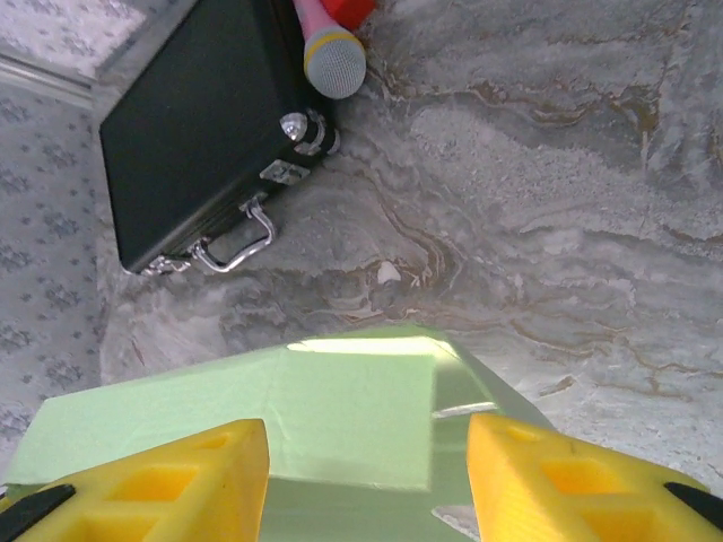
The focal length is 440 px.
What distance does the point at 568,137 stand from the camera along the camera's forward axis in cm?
28.1

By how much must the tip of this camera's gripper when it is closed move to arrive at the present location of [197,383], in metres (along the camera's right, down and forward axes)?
(-0.058, 0.003, 0.057)

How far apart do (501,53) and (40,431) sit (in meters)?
0.348

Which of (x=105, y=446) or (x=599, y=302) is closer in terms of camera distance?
(x=105, y=446)

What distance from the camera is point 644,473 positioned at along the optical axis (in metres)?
0.065

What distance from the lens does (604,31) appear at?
0.271 meters

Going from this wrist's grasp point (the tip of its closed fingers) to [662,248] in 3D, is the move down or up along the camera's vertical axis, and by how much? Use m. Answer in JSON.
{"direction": "up", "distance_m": 0.048}

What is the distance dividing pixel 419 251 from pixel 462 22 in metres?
0.175

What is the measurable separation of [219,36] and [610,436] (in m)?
0.441

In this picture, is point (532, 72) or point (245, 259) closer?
point (532, 72)

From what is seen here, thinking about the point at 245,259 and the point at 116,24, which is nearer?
the point at 245,259

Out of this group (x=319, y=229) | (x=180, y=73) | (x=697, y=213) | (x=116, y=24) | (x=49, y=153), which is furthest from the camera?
(x=49, y=153)

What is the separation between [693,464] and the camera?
0.774 ft

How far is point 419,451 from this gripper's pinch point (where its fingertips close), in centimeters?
1.7

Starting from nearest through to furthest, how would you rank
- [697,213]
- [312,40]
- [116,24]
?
[697,213]
[312,40]
[116,24]

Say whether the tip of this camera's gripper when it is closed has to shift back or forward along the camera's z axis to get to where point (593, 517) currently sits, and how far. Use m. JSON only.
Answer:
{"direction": "back", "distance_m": 0.035}

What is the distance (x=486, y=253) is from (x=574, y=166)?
0.258 feet

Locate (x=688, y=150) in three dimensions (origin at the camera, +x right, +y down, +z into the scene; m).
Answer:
(0.181, -0.067, 0.243)

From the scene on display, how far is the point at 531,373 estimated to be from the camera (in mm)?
288

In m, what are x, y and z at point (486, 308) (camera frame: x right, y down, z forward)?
(0.086, 0.026, 0.308)

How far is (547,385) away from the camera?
0.282 meters

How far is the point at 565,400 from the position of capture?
0.275 meters

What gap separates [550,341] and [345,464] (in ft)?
0.700

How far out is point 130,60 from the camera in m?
0.651

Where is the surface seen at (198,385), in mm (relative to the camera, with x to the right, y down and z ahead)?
(-56, 39, 150)

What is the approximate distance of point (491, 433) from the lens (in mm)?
80

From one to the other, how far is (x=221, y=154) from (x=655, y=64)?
12.85 inches
